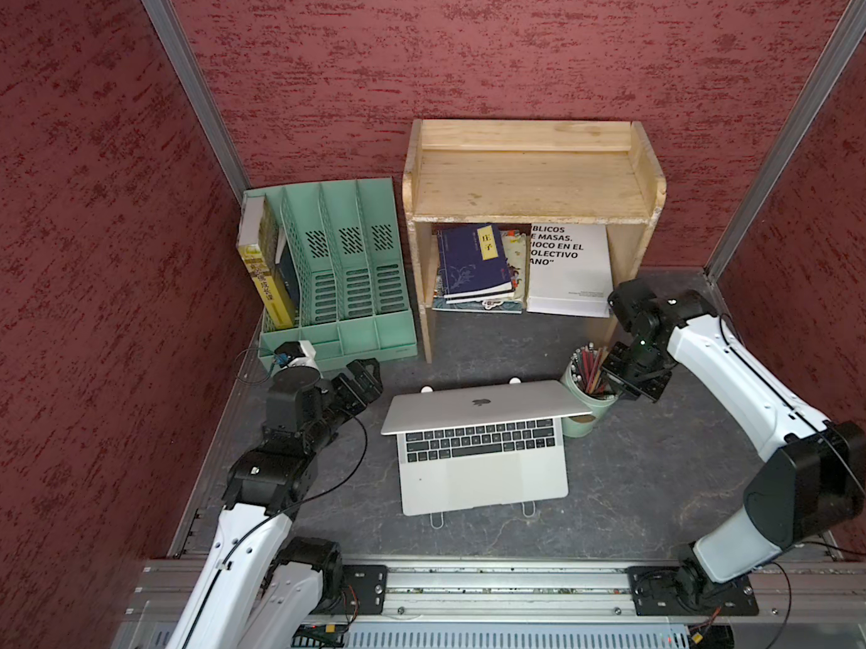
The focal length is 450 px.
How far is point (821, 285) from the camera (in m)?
0.887
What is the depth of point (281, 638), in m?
0.548
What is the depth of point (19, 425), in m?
0.559
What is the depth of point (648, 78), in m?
0.880
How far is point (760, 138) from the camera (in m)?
0.979
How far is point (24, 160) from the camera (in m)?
0.561
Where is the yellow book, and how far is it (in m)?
(257, 239), 0.912 m
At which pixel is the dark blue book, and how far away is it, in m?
(473, 260), 0.908 m
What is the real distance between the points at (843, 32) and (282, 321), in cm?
124.0
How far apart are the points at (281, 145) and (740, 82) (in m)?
0.955
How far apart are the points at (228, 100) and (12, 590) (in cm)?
84.9
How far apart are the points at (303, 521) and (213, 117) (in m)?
0.810
